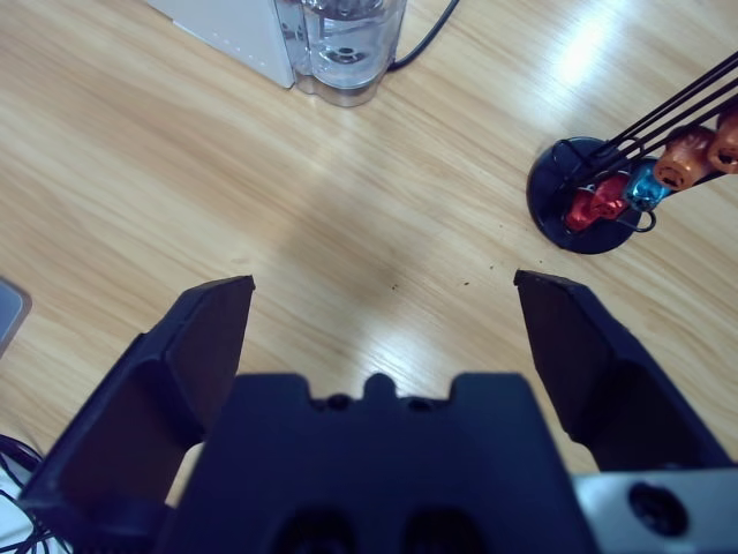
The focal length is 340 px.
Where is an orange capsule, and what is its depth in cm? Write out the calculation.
Position in the image: (683, 164)
Edges: (683, 190), (685, 130)
Size in pixels = sqrt((685 - 683)^2 + (190 - 130)^2) = 60 px
Actual size ≈ 3.4 cm
Distance = focal length * actual size / size in pixels = 340 * 3.4 / 60 = 19.3 cm
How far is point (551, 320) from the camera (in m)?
0.096
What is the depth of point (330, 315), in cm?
30.0
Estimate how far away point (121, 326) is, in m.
0.285
